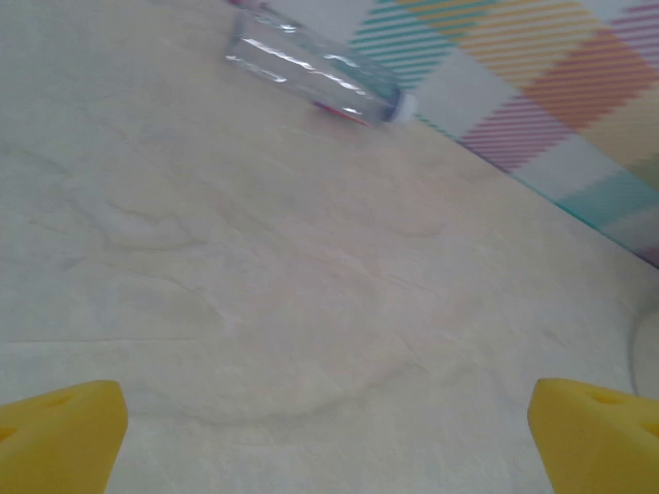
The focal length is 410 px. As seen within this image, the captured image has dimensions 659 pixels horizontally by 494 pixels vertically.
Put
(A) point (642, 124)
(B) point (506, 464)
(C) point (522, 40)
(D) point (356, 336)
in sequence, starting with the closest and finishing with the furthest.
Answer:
(D) point (356, 336)
(B) point (506, 464)
(C) point (522, 40)
(A) point (642, 124)

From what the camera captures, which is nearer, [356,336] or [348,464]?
[348,464]

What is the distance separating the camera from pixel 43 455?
0.07 metres

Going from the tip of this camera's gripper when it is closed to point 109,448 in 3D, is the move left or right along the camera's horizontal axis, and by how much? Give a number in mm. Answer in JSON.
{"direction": "left", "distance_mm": 47}

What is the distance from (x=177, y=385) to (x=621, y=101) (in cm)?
47.9

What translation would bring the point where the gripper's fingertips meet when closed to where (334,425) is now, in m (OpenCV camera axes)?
(0.007, 0.092, 0.196)

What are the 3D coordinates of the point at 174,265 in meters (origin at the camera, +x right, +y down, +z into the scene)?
(-0.102, 0.011, 0.276)

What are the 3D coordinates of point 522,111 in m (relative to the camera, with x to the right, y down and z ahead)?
(0.217, -0.149, 0.437)

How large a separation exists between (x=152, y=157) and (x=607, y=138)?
46.6 cm

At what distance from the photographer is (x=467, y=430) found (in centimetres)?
34.1

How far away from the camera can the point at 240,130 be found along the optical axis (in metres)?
0.34

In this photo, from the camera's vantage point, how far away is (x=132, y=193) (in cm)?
27.9

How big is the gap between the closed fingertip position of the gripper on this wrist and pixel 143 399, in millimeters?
192

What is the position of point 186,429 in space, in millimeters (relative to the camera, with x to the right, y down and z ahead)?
(-84, 111, 246)

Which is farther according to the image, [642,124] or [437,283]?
[642,124]

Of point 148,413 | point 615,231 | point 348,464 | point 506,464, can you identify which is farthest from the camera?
point 615,231

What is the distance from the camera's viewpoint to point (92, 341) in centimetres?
23.9

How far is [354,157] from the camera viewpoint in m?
0.39

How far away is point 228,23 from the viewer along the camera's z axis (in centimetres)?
37.1

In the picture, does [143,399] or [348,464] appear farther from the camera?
[348,464]

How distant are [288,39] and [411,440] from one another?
0.36 m

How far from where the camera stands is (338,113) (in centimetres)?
38.4

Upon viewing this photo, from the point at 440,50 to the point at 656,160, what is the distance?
0.28 m

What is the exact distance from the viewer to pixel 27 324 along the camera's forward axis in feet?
0.74

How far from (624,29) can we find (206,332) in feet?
1.39

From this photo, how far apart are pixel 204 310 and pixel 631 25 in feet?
1.38

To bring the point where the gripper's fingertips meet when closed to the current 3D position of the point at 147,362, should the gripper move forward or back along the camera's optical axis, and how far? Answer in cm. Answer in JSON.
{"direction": "forward", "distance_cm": 15.6}
